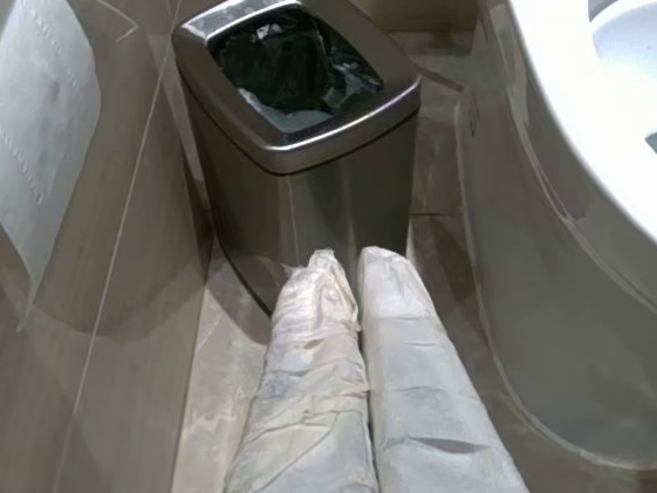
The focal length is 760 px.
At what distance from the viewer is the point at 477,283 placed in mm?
920

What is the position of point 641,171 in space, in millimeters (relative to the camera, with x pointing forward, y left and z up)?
(468, -184, 43)

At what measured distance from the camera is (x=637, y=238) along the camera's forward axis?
0.446m

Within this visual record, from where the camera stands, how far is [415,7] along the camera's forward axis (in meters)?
1.195

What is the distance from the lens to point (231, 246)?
0.882 metres

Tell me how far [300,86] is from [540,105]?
0.308 metres

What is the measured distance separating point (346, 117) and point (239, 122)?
9.4cm

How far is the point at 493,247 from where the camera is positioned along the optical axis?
33.96 inches

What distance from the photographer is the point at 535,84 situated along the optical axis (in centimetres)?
52.3

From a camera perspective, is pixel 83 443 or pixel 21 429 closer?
pixel 21 429

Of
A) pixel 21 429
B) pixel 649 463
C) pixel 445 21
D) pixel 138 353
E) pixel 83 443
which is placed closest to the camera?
pixel 21 429

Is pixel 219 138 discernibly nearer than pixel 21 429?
No

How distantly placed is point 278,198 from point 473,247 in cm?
32.5

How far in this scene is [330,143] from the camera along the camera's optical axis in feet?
2.186

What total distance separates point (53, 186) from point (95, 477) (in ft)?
1.182

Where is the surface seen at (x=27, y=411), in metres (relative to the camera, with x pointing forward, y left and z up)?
(0.467, 0.192, -0.105)

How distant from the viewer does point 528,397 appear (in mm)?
809

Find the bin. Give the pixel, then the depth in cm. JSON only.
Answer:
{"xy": [295, 129], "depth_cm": 72.3}
